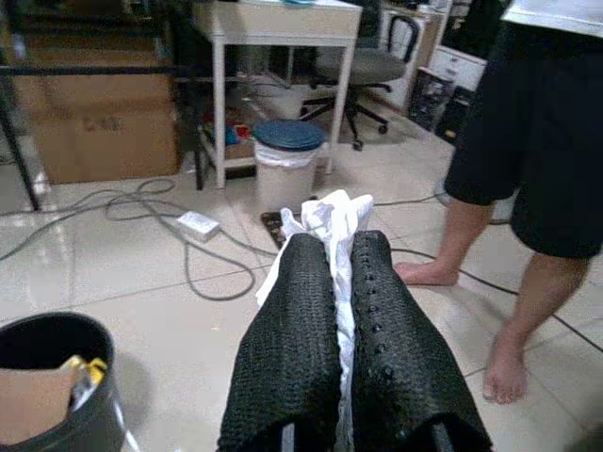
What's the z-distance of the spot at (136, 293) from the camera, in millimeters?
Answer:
1117 millimeters
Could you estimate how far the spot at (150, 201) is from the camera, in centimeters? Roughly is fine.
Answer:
148 centimeters
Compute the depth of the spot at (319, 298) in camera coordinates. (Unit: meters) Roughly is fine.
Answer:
0.07 meters
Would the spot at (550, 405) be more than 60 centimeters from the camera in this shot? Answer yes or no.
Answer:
yes
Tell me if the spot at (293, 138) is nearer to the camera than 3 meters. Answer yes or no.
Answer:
yes
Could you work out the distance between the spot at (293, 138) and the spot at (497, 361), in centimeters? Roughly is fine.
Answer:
92 centimeters
